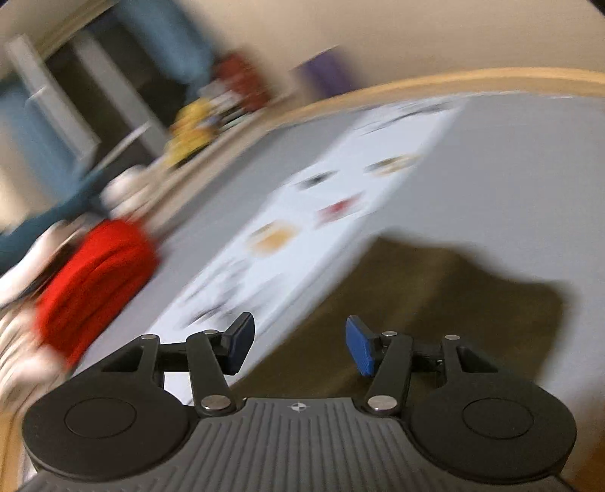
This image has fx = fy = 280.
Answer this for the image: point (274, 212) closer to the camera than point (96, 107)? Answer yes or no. Yes.
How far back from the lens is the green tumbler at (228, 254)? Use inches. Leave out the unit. Not in view.
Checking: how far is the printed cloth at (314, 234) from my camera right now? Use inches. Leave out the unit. 17.4
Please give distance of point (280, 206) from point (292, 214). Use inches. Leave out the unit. 2.8
